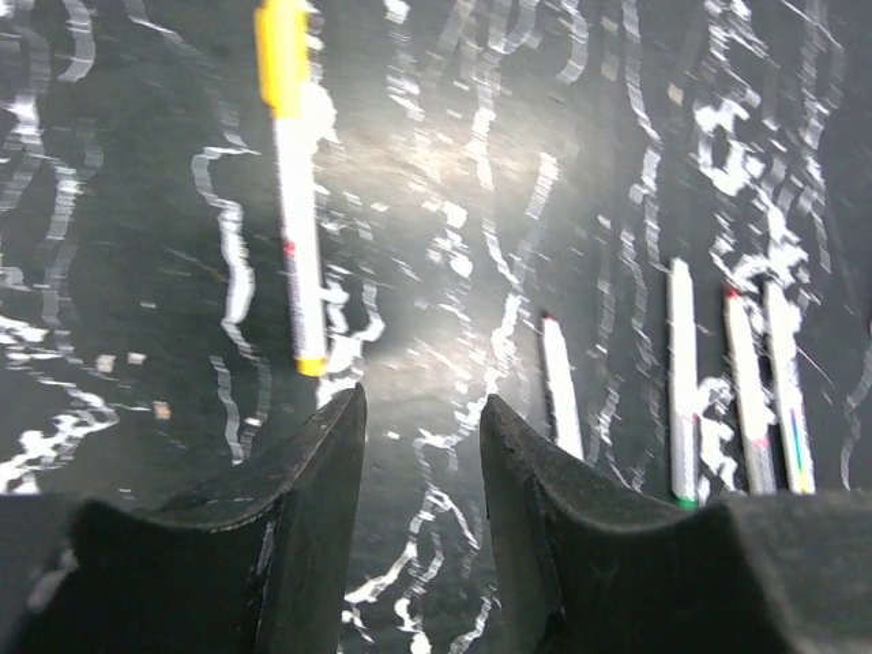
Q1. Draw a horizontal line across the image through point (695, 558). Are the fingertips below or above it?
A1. Above

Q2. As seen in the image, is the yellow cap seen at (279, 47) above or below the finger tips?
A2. Above

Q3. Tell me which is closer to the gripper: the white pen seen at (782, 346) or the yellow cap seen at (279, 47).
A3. The yellow cap

